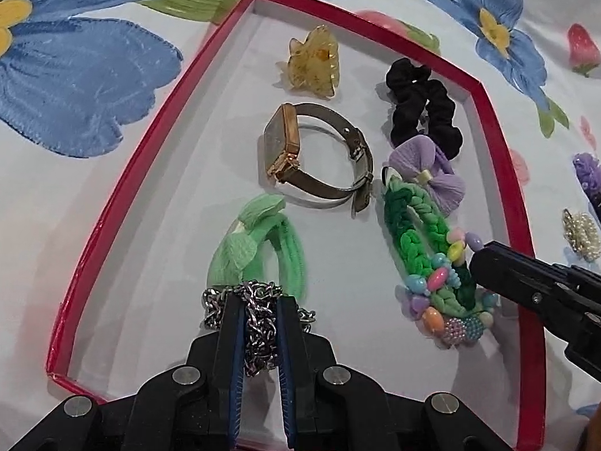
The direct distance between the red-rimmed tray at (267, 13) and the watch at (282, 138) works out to 15.1 cm.
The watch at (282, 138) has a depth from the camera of 15.9 cm.
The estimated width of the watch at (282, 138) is 6.1 cm.
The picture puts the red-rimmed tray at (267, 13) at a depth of 24.6 cm.
